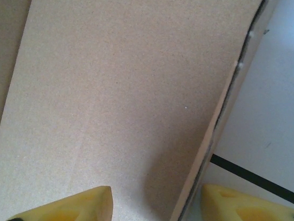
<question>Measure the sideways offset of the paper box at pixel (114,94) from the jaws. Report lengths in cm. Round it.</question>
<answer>My estimate is 2 cm to the left.</answer>
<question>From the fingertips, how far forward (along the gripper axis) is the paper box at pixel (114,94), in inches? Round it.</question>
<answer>The paper box at pixel (114,94) is 2 in ahead.</answer>
